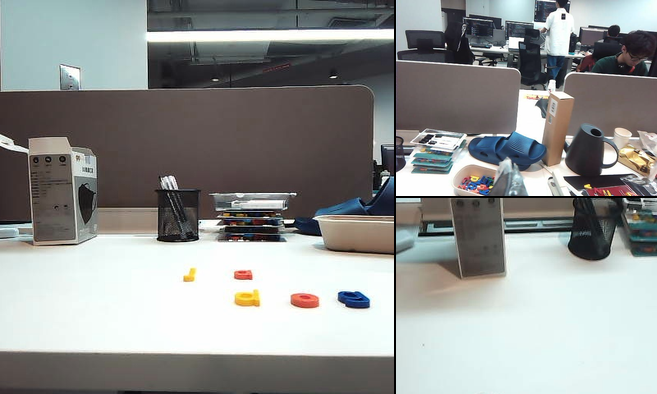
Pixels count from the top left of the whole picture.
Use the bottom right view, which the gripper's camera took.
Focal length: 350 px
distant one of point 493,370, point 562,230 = point 562,230
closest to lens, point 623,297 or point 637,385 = point 637,385
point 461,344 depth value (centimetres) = 50.4
